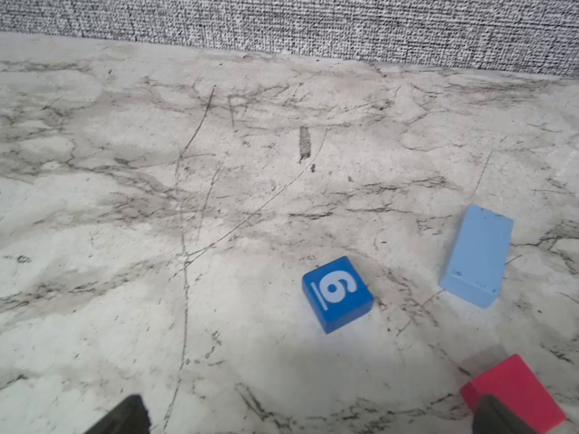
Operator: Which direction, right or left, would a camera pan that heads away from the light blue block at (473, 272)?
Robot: left
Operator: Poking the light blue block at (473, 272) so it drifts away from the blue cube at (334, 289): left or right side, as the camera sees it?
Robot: left
